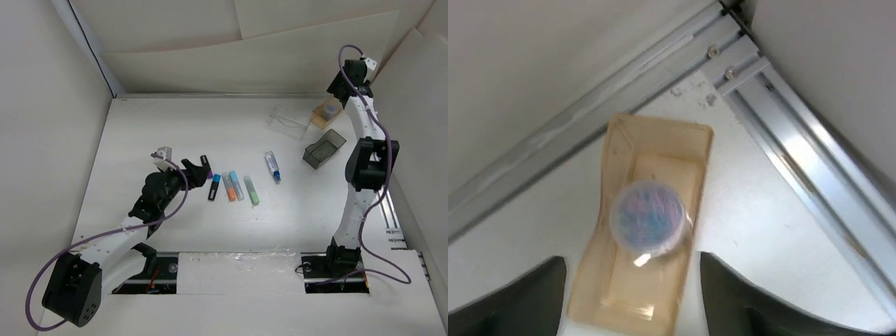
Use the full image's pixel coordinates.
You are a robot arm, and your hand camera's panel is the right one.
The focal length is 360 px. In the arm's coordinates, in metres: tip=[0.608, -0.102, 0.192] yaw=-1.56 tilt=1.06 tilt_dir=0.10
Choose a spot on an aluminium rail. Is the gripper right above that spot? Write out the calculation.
Aluminium rail: at (805, 132)
Where the gripper would land: (674, 271)
Gap right in the image ≈ 0.124 m
Gap up in the image ≈ 0.126 m
Image right, in the arm's axes = (cos(yaw), sin(yaw)) = (cos(-1.56), sin(-1.56)) = (0.011, -1.000)
Image up, in the arm's axes = (-sin(yaw), cos(yaw)) = (1.000, 0.011)
Move = gap right * image right + gap up * image up = 0.124 * (0.011, -1.000) + 0.126 * (1.000, 0.011) = (0.127, -0.123) m
Target = tip + move = (0.608, -0.102) + (0.127, -0.123) = (0.735, -0.225) m
Length of the move = sqrt(0.127^2 + (-0.123)^2) = 0.177 m
Lined up (within 0.02 m)? 0.177 >= 0.02, so no
